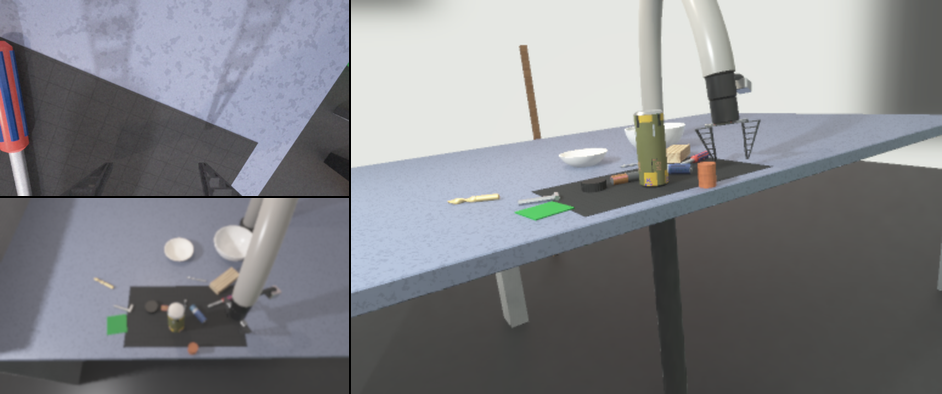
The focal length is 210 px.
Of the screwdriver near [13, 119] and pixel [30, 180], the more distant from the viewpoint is pixel [30, 180].
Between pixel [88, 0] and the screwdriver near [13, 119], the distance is 8.6 centimeters.
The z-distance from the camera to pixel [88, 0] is 12.6 centimeters.
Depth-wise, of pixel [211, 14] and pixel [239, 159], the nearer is pixel [211, 14].
